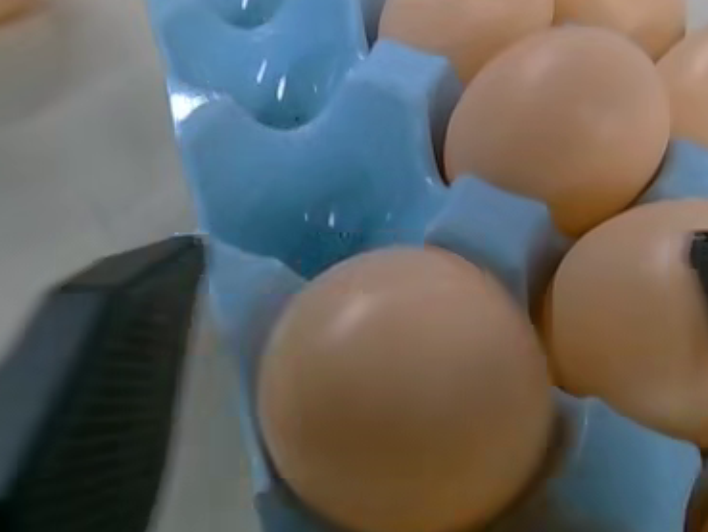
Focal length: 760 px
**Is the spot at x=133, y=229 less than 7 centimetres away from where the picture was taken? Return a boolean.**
false

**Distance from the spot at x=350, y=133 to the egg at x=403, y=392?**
roughly 7.3 centimetres

